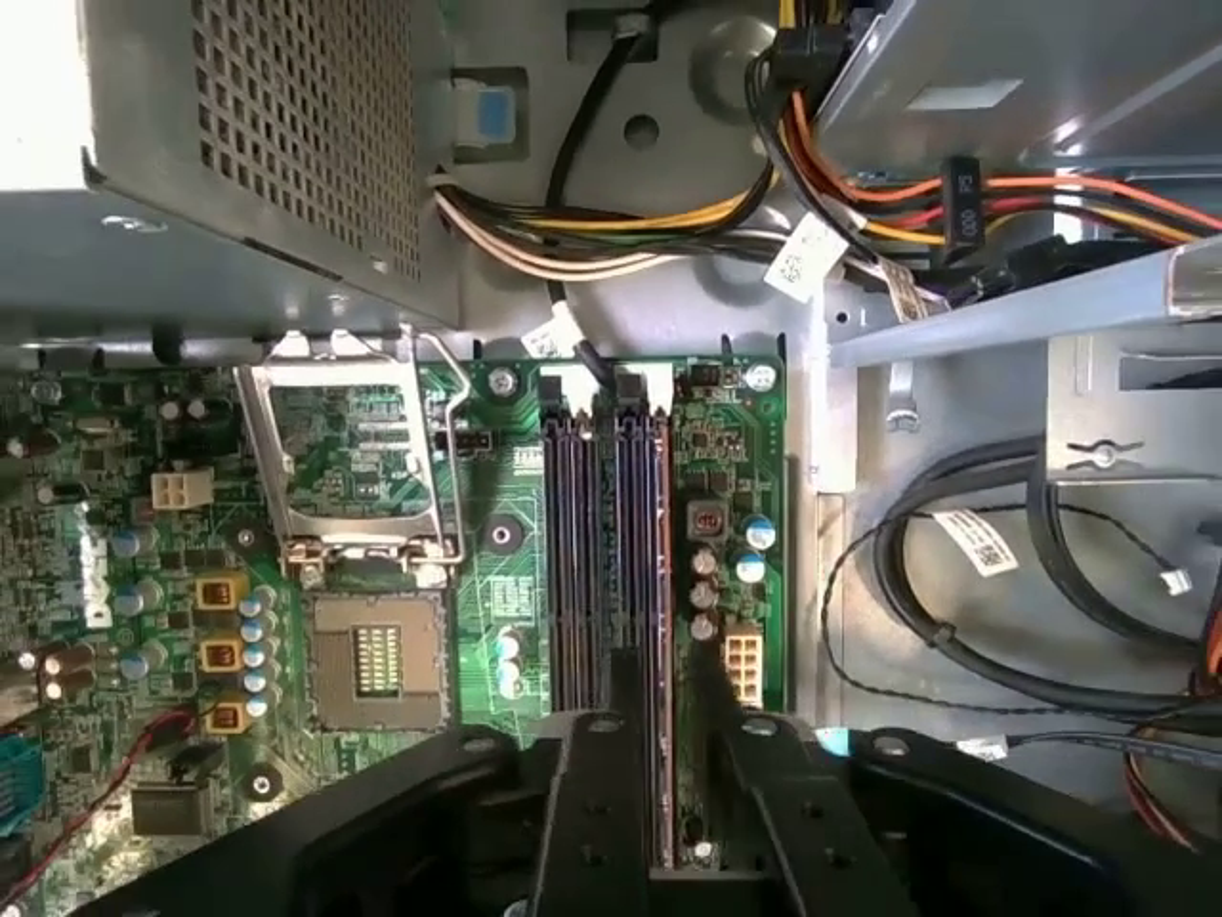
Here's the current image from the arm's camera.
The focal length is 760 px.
**Question:** Would pulling the ram toward the open processor socket mean dragging it to the left in the image?
**Answer:** Yes

**Question:** Suppose the ram stays put and the open processor socket is blown toward it. Would the open processor socket drift to the right in the photo?
**Answer:** Yes

